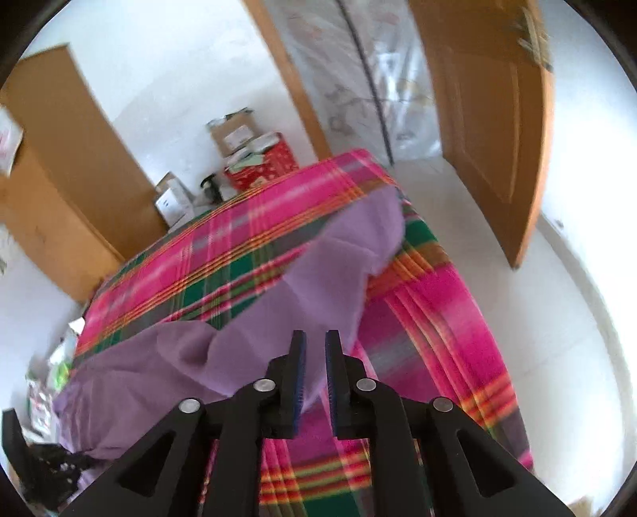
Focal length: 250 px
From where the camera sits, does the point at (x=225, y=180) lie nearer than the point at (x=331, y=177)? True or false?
false
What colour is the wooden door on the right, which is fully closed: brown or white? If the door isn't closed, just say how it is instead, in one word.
Open
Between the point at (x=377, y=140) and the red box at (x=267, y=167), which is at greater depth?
point at (x=377, y=140)
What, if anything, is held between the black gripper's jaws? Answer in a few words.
Nothing, the jaws look empty
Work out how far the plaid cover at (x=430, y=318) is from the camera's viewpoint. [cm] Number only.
17.2
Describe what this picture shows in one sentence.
A black two-jawed gripper reaches over a bed-like surface with a bright plaid cover and a crumpled purple cloth on it, in a room with boxes and an open wooden door.
